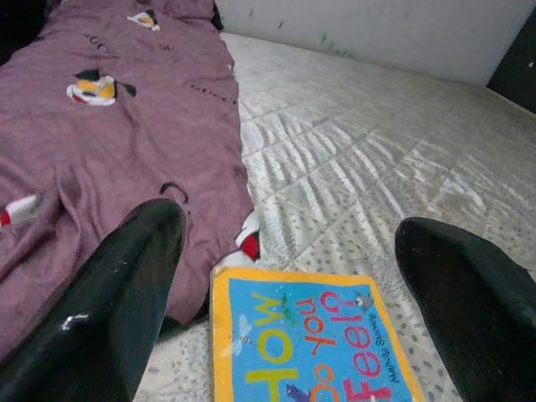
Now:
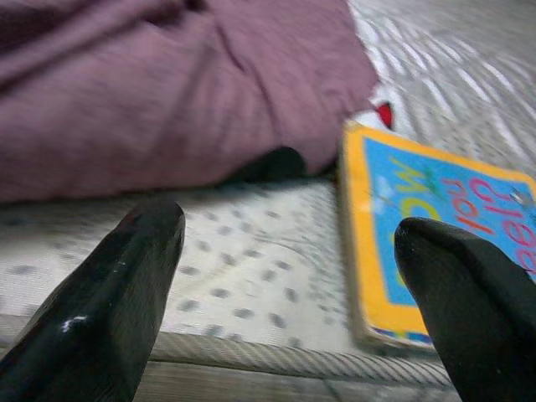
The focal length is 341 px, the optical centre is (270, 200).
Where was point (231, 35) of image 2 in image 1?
[105, 223]
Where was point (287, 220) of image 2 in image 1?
[166, 373]
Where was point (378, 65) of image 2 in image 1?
[259, 176]
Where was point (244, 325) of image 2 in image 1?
out of view
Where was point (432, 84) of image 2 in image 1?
[307, 183]
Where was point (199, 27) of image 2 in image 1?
[68, 246]
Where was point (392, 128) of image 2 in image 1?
[259, 256]
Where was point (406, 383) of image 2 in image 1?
out of view
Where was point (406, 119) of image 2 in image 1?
[280, 232]
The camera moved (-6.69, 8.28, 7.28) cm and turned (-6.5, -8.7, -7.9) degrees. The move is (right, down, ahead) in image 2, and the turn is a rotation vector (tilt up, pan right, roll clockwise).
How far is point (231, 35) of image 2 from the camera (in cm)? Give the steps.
Same point in image 1: (105, 223)
Lens distortion: small
Corrected for the turn = (105, 223) rotated by (6.5, 8.7, 7.9) degrees = (166, 166)
Shift in y = 166 - 35 = 131 px
Pixels from centre = 166 - 200 = -34 px
Depth = (focal length * move down - pixels from centre * move ahead) / shift = (341 * 8.28 - (-34) * 7.28) / 131 = (2823.48 - (-247.52)) / 131 = 3071 / 131 = 23.4 cm
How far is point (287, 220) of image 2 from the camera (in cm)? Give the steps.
Same point in image 1: (166, 373)
Lens distortion: small
Corrected for the turn = (166, 373) rotated by (6.5, 8.7, 7.9) degrees = (206, 311)
Shift in y = 311 - 220 = 91 px
Pixels from centre = 311 - 200 = 111 px
Depth = (focal length * move down - pixels from centre * move ahead) / shift = (341 * 8.28 - 111 * 7.28) / 91 = (2823.48 - 808.08) / 91 = 2015.4 / 91 = 22.1 cm
